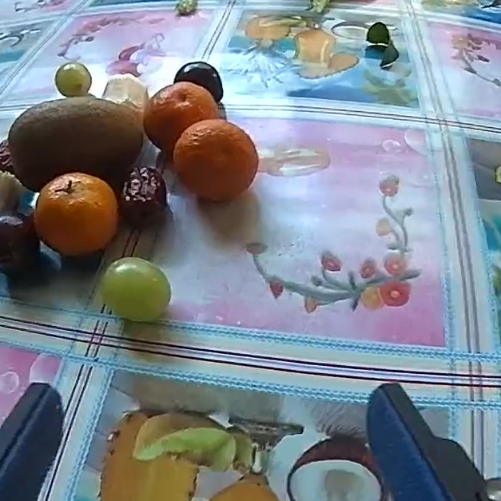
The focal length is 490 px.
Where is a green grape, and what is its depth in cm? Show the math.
Position in the image: (136, 288)
Edges: (102, 276), (169, 303)
Apparent span = √((169 - 102)² + (303 - 276)²) = 72 px
True span ≈ 2.7 cm
Depth = focal length · true span / apparent span = 490 · 2.7 / 72 = 18.4 cm
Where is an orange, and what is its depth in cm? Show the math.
Position in the image: (216, 157)
Edges: (182, 133), (249, 186)
Apparent span = √((249 - 182)² + (186 - 133)²) = 85 px
True span ≈ 3.7 cm
Depth = focal length · true span / apparent span = 490 · 3.7 / 85 = 21.3 cm
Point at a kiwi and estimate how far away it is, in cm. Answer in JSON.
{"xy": [96, 136], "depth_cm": 21.1}
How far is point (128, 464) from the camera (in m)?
0.15
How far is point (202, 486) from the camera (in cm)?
14.8
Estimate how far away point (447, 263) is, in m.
0.19
